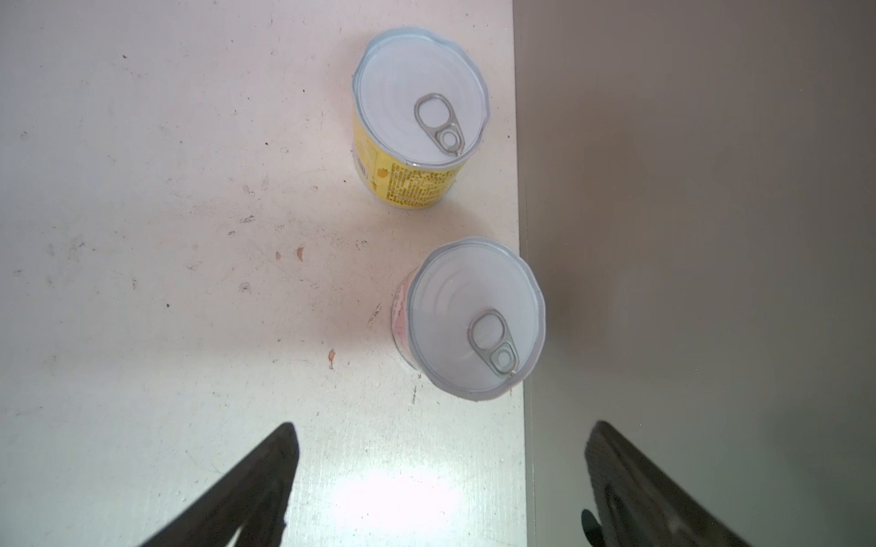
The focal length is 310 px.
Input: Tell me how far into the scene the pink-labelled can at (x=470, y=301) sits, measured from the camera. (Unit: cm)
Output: 15.3 cm
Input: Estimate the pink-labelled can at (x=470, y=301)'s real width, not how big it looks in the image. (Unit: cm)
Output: 7.4 cm
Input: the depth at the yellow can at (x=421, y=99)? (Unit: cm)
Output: 16.0 cm
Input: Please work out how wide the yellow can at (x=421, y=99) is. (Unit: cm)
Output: 7.3 cm
